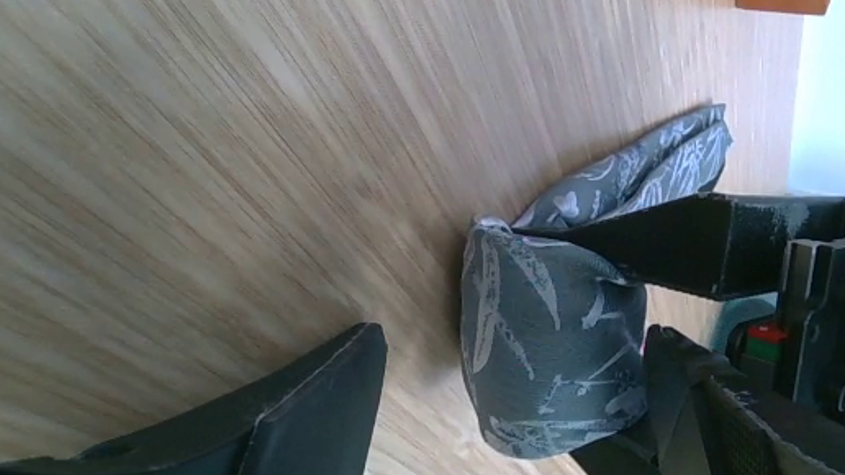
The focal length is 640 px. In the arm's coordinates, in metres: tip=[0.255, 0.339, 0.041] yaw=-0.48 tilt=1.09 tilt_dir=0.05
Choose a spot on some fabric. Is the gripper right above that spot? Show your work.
Fabric: pixel (554, 320)
Going straight down, the gripper lands at: (411, 304)
Error right in the picture ≈ 0.004 m
Error up in the picture ≈ 0.005 m, ignoring height (the point only appears below the landing spot because of the viewpoint)
Picture right, in the arm's axes = (cos(yaw), sin(yaw)) = (cos(-0.48), sin(-0.48)) = (0.887, -0.462)
Picture up, in the arm's axes = (-sin(yaw), cos(yaw)) = (0.462, 0.887)
Move = error right · picture right + error up · picture up = 0.004 · (0.887, -0.462) + 0.005 · (0.462, 0.887) = (0.006, 0.003) m
Goal = tip + move = (0.255, 0.339) + (0.006, 0.003) = (0.261, 0.342) m
Length of the move = √(0.006² + 0.003²) = 0.007 m
Lined up (within 0.02 m)? 0.007 < 0.02, so yes
